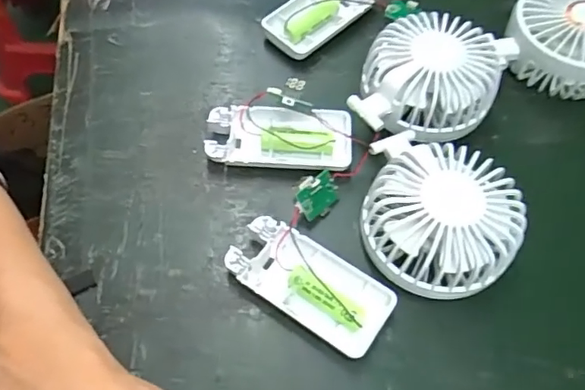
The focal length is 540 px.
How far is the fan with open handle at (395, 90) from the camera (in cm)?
36.5
